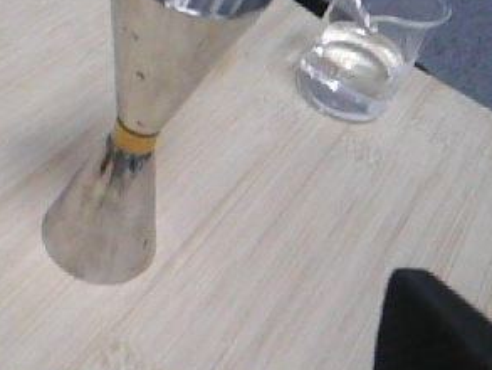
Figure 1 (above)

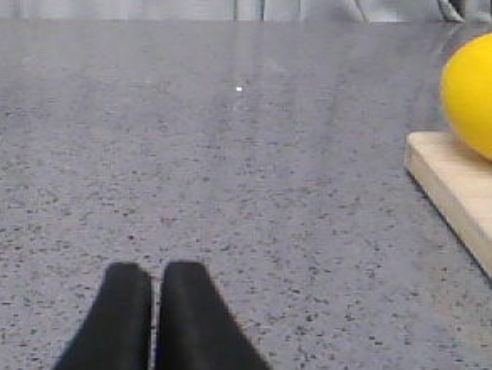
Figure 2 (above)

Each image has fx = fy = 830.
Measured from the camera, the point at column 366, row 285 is 34 cm away.
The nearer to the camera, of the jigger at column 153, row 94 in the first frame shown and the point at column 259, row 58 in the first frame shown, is the jigger at column 153, row 94 in the first frame shown.
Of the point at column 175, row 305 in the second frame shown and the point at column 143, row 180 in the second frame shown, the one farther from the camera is the point at column 143, row 180 in the second frame shown.
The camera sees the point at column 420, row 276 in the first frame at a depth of 11 cm.
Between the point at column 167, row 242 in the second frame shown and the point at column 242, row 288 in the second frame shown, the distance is 5 cm.
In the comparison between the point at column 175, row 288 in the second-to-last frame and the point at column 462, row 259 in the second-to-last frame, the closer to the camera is the point at column 175, row 288 in the second-to-last frame.
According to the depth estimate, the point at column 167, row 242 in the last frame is 36 cm from the camera.
